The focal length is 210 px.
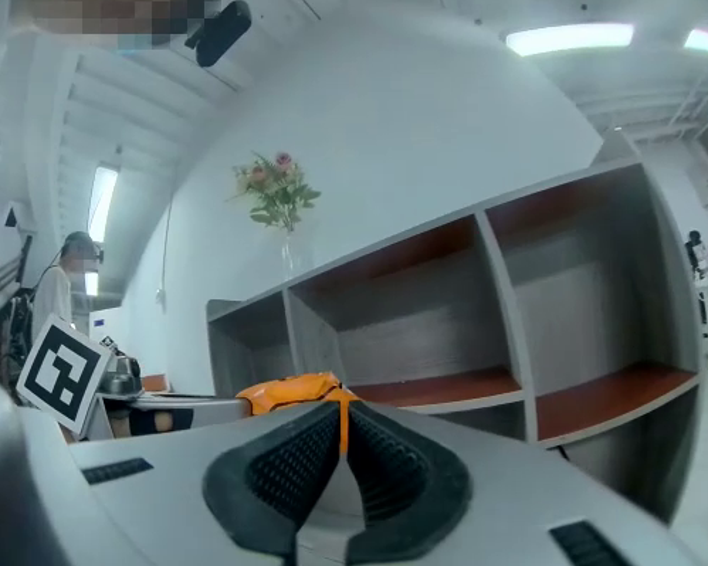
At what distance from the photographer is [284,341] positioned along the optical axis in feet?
1.706

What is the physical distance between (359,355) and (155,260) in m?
1.934

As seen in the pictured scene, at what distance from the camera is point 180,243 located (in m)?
1.062

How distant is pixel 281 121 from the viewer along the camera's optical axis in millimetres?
708

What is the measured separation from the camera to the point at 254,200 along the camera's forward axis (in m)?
0.414

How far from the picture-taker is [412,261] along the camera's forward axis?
36.3 centimetres

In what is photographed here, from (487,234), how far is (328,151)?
0.505 m

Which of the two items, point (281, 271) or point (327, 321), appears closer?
point (327, 321)

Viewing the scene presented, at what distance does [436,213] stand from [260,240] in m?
0.516

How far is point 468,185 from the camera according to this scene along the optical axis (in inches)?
14.24

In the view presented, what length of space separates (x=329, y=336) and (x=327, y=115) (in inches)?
25.88

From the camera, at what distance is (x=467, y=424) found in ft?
0.992

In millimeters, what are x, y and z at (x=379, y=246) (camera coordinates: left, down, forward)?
(-35, -50, 288)

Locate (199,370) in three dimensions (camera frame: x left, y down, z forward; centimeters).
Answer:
(67.8, 37.7, 76.7)

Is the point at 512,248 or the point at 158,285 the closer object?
the point at 512,248

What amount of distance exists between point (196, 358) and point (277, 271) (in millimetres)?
642

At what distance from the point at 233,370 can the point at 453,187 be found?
67.9 cm

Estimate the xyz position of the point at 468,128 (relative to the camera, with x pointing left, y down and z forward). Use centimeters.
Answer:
(-24.0, -32.7, 37.0)

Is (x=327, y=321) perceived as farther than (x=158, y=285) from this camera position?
No

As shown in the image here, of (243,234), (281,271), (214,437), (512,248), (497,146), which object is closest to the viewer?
(214,437)

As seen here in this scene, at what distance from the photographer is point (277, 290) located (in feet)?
1.217

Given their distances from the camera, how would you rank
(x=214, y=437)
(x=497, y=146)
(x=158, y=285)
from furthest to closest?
1. (x=158, y=285)
2. (x=497, y=146)
3. (x=214, y=437)

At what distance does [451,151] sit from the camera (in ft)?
1.260
